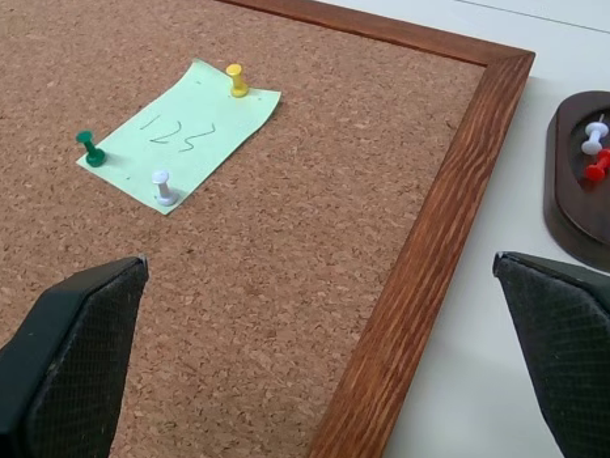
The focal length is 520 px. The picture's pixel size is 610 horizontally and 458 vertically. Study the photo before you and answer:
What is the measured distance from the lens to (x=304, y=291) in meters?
0.166

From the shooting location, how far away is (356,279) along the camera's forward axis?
0.554ft

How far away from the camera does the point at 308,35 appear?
259 mm

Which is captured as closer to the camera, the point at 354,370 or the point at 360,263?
the point at 354,370

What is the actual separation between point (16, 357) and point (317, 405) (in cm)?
9.4

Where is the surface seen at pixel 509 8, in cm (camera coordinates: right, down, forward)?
(11.6, -12.6, 29.5)

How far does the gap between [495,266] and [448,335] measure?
6.7 cm

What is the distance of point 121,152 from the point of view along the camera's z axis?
0.673 ft

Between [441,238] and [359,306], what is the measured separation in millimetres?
39

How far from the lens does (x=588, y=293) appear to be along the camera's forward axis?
78 mm

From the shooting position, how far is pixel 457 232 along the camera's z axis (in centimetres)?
17.9

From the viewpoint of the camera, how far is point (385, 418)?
139mm

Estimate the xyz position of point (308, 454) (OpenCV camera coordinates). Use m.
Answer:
(0.001, 0.059, 0.134)

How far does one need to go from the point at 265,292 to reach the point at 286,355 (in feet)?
0.075

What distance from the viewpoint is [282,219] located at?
18.4 centimetres

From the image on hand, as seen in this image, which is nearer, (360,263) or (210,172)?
(360,263)

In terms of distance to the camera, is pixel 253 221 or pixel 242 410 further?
pixel 253 221
